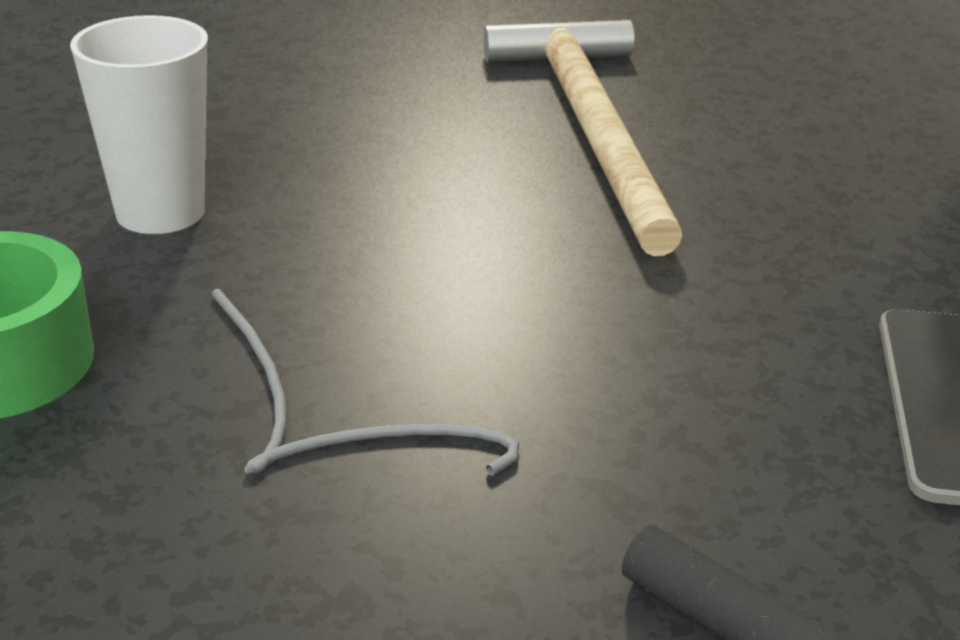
Which is the more distant of the cup at (148, 116) and the hammer at (595, 112)?

the hammer

Which is the more distant of the spot at pixel (623, 179) and the spot at pixel (645, 61)?

the spot at pixel (645, 61)

Which is the more distant of the spot at pixel (669, 593) and the spot at pixel (818, 132)?

the spot at pixel (818, 132)

Please tell me the depth of the spot at pixel (801, 77) as seen from the camera. Answer in inches.

40.1 in

What's the distance to the spot at pixel (214, 153) from the camera position? Answer in inches.

35.2 in

